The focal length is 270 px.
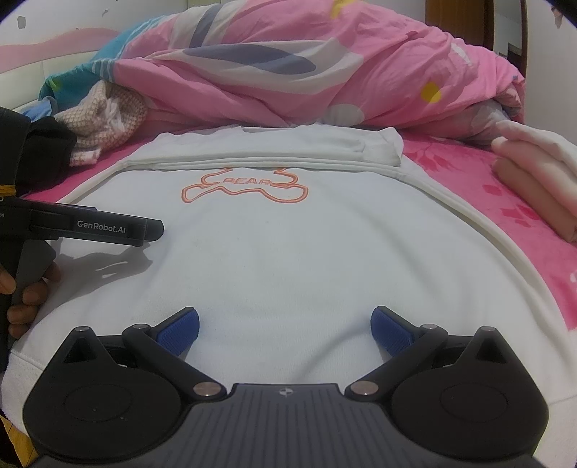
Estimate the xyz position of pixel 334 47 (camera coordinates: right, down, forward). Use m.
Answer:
(0.092, -0.388, 0.416)

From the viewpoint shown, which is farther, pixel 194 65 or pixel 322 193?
pixel 194 65

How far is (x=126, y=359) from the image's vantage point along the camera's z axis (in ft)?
0.250

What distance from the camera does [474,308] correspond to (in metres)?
0.140

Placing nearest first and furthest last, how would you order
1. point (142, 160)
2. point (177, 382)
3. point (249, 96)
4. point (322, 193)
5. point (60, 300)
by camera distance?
point (177, 382) → point (60, 300) → point (322, 193) → point (142, 160) → point (249, 96)

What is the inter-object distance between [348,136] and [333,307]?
351mm

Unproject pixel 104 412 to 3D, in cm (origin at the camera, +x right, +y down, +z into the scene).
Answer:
(-4.1, 3.7, 4.1)

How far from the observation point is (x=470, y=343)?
7.0cm

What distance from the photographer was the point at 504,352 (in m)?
0.062

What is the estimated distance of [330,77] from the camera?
441 mm

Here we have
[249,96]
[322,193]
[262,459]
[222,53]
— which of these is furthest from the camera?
[249,96]

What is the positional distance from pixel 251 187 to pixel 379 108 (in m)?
0.376

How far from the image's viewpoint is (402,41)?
1.390 feet

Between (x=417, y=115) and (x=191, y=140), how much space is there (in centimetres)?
46.9

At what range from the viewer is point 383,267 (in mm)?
177

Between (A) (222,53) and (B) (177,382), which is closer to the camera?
(B) (177,382)

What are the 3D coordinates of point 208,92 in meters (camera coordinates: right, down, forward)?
(-0.156, -0.302, 0.454)

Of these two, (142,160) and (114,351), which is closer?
(114,351)

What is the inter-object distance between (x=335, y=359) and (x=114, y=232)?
154mm

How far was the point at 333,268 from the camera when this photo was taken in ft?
0.578

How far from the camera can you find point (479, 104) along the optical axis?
19.50 inches

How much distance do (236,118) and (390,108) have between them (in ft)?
1.051

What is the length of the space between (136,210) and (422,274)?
267 mm
